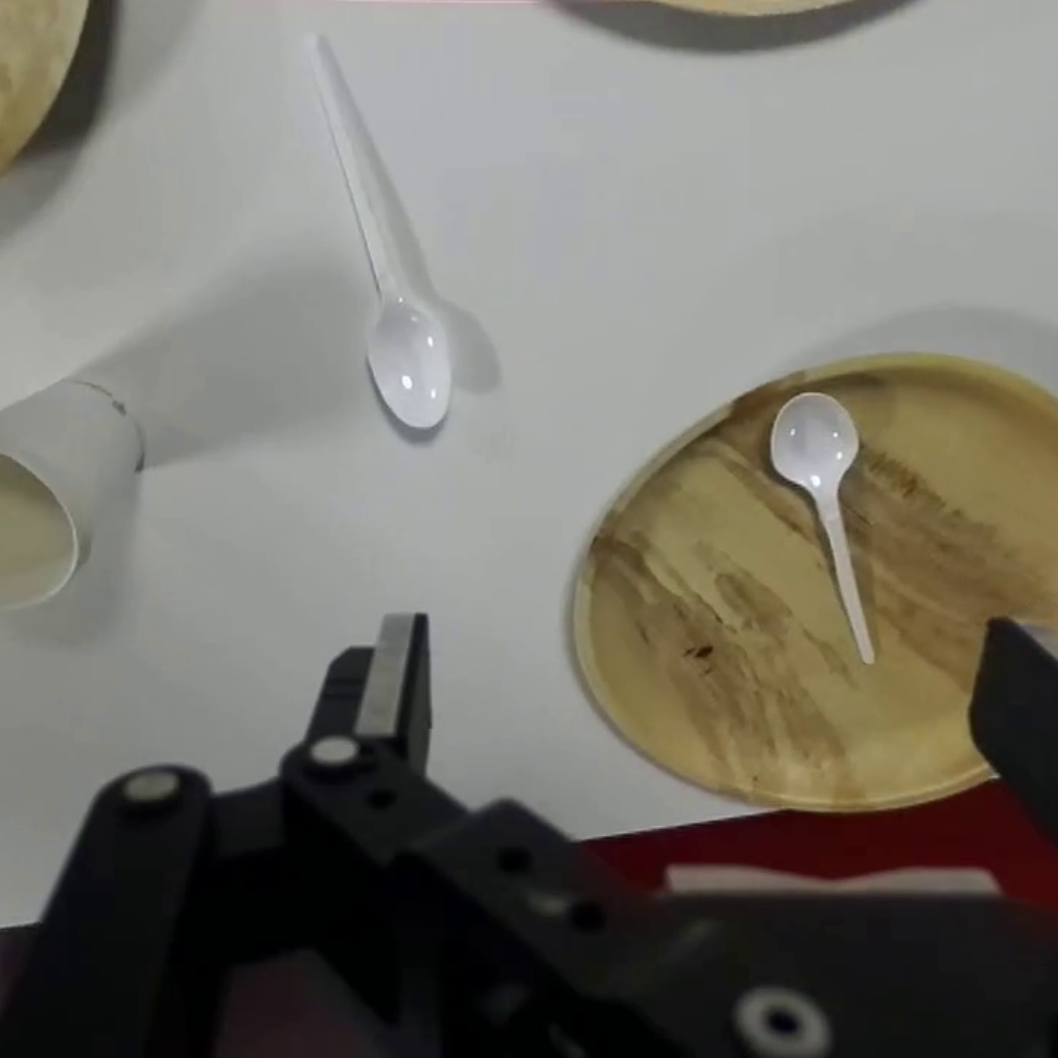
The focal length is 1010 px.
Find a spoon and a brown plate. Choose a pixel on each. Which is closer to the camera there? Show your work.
Spoon: at (811, 435), depth: about 44.2 cm
Brown plate: at (732, 685), depth: about 52.5 cm
Comparison: 44.2 < 52.5
Closer to the camera: spoon
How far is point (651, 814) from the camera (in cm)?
57.7
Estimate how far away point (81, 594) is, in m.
0.535
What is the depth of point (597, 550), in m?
0.464
